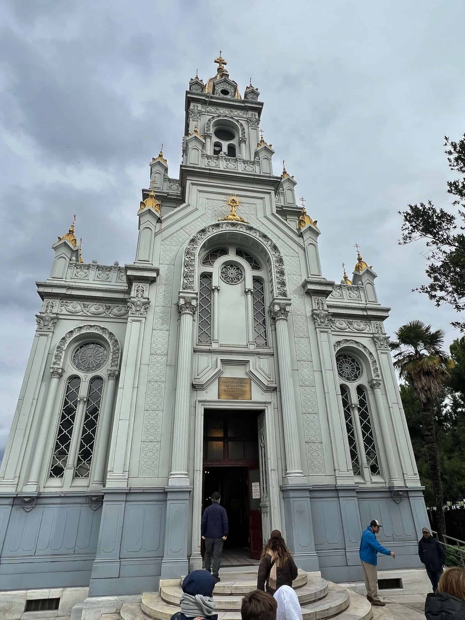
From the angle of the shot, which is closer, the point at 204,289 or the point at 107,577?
the point at 107,577

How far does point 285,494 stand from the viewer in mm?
10938

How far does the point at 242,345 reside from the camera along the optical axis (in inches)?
513

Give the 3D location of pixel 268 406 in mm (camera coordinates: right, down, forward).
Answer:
(1186, 3167, 12211)

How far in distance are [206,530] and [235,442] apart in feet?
16.6

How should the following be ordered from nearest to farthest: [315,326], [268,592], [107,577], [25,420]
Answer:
1. [268,592]
2. [107,577]
3. [25,420]
4. [315,326]

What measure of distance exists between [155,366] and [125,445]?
251cm

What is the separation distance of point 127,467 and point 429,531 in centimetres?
804

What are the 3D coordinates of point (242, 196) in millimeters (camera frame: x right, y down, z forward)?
(438, -4952, 16125)

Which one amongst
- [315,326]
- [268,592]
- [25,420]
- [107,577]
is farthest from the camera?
[315,326]

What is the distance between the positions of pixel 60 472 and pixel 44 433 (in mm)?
1287

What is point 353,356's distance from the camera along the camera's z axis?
15000 millimetres

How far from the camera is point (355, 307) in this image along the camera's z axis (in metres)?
15.5

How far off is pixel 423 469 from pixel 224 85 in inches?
1006

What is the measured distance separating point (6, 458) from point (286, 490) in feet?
27.3

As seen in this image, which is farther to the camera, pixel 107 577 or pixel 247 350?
pixel 247 350

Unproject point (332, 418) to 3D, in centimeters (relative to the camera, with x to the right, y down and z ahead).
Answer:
(335, 365, 1240)

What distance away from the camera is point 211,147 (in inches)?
727

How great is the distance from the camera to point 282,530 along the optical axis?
10.7 metres

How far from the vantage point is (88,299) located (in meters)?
13.6

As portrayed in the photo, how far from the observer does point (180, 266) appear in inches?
542

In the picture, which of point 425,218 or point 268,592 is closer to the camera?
point 268,592

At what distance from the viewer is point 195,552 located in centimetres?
991
